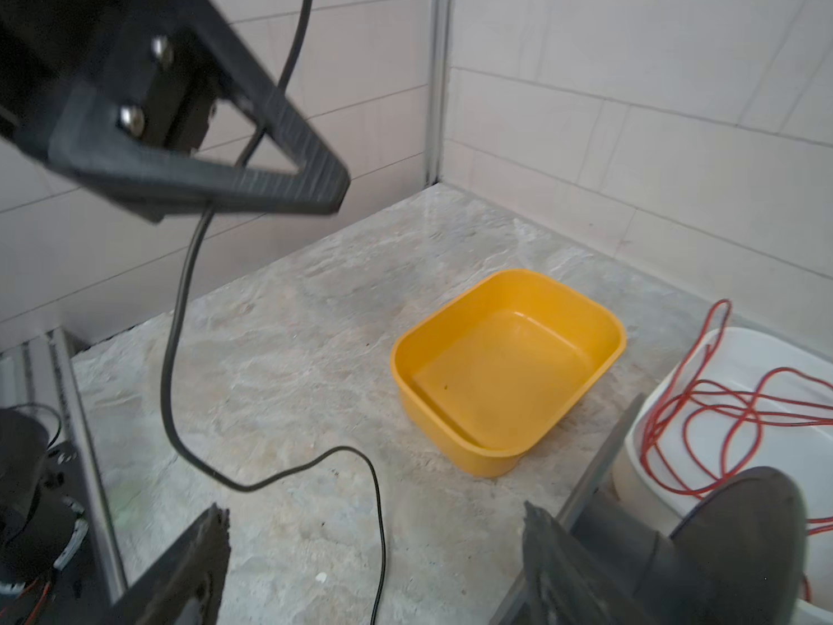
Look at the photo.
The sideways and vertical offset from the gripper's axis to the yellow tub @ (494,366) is 5.9 inches to the right and 6.6 inches down.
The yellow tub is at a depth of 17.7 inches.
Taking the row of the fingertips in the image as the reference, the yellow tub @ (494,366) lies above it.
